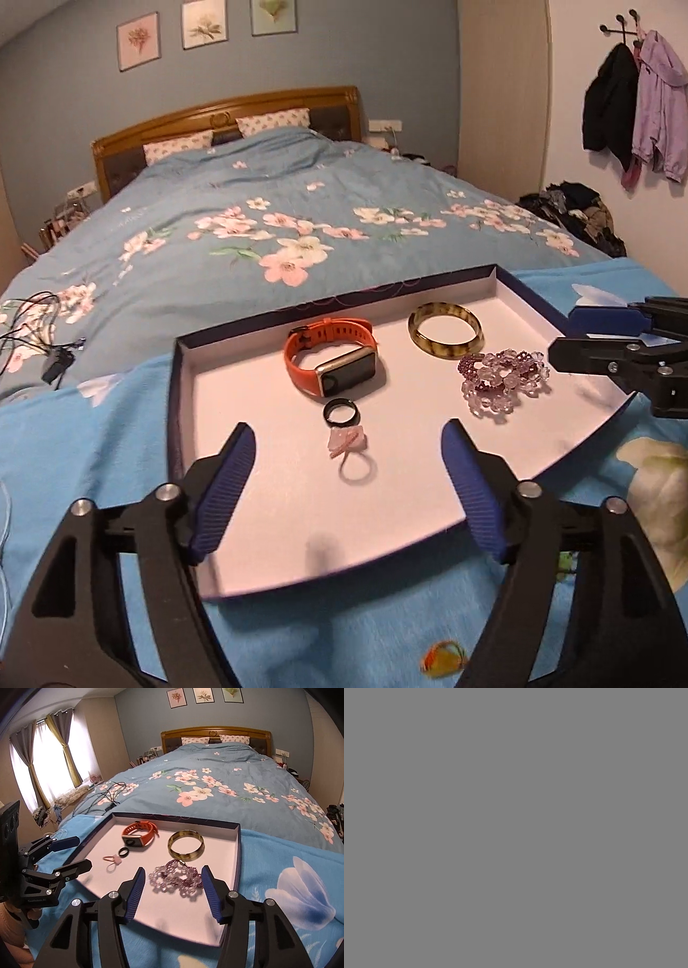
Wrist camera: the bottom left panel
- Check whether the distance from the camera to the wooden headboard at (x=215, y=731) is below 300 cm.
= Yes.
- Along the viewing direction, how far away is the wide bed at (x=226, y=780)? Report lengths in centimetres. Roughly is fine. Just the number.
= 65
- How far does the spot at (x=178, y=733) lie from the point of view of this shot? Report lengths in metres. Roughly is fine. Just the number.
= 1.67
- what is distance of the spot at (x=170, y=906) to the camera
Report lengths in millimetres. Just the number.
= 154
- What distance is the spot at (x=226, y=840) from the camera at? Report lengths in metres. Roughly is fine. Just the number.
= 0.22
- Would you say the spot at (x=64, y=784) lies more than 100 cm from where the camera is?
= Yes.
